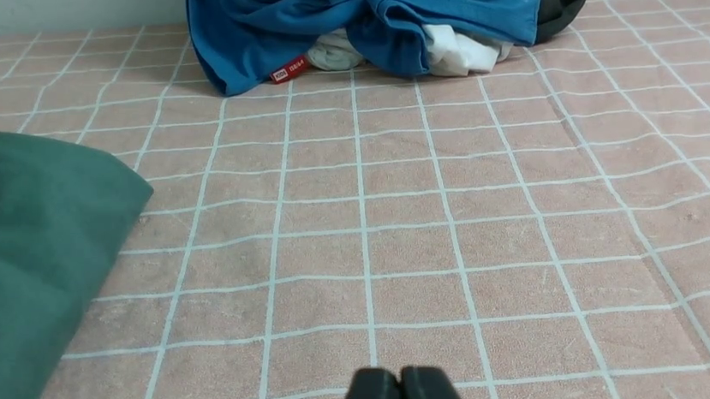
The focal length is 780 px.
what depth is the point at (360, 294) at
I'd say 38.1 cm.
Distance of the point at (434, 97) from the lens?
The point at (434, 97) sits about 57.3 cm away.
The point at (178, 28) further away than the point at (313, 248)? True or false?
true
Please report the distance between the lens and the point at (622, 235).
It's roughly 40.8 cm from the lens.
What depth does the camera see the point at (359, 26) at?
Maybe 60.1 cm.
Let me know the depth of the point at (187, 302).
Looks like 38.6 cm.
